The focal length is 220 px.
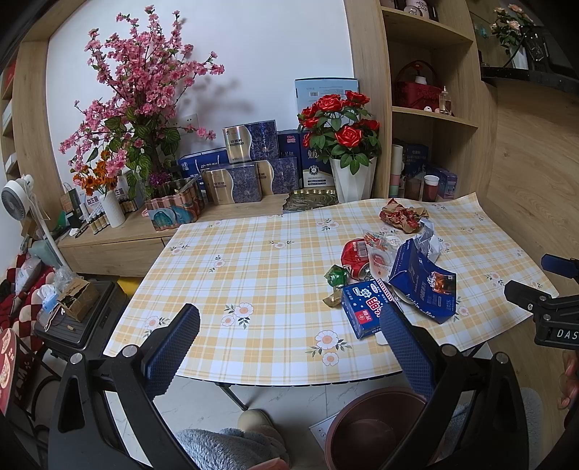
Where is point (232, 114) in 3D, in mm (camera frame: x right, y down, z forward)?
(-264, -595, 908)

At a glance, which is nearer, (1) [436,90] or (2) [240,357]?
(2) [240,357]

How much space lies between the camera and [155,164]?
2.969ft

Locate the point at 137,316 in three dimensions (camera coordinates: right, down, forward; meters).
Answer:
(-0.350, 0.176, 0.408)

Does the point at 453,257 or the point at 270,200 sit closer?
the point at 453,257

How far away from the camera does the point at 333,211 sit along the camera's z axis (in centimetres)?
72.4

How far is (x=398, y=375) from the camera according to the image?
0.656 meters

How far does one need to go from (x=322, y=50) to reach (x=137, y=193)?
1.216 metres

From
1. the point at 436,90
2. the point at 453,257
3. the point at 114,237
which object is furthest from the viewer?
the point at 114,237

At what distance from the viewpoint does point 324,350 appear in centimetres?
33.1

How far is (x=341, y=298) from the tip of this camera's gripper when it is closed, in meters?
0.256

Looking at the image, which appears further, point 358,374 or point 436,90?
point 436,90

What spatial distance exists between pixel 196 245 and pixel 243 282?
0.245 meters

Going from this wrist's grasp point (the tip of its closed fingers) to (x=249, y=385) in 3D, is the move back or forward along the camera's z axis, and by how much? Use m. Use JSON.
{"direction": "forward", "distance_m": 0.160}

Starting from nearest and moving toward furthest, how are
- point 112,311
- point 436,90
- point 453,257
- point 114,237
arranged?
1. point 453,257
2. point 436,90
3. point 112,311
4. point 114,237

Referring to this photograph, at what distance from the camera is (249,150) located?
2.773 ft

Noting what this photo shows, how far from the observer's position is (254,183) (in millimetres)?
886

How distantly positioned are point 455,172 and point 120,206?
1760mm

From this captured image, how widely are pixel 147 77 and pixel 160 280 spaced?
2.441ft

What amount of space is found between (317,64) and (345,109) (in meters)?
0.441

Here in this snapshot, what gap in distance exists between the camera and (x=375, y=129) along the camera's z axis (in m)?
0.647

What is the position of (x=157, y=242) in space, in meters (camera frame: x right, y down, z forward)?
(-0.555, 0.009, 0.830)

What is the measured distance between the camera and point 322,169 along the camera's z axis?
94.8 cm

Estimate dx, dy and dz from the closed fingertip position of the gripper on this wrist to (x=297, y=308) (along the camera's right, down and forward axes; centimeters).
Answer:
(1.8, 9.7, 28.4)

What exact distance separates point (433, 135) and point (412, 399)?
1.124 metres

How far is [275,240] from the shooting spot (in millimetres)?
615

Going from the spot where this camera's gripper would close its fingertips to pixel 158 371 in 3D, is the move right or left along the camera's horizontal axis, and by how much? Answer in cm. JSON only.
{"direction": "left", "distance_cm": 5.0}
